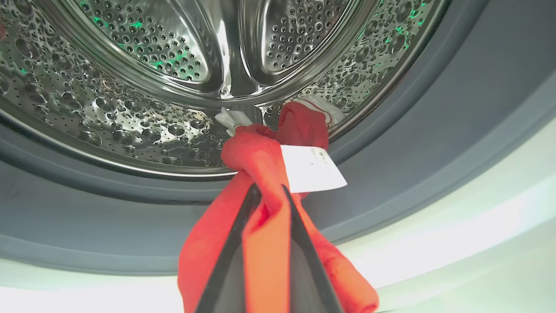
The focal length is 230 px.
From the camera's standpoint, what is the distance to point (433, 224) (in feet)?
0.484

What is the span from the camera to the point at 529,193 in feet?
0.401

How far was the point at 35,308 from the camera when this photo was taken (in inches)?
5.83

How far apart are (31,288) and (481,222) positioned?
30.3 cm

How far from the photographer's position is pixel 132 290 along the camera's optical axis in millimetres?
167

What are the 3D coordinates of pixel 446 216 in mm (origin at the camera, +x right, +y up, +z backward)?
(104, -37, -141)

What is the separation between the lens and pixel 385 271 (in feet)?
0.548

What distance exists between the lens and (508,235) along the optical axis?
5.24 inches

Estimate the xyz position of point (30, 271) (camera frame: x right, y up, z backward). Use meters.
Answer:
(-0.169, -0.078, -0.142)

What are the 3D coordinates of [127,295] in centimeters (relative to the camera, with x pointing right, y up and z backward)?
(-11.5, -10.6, -16.6)

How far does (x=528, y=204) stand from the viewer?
0.125m

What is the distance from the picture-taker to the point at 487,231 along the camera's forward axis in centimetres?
13.7

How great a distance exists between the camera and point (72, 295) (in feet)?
0.511
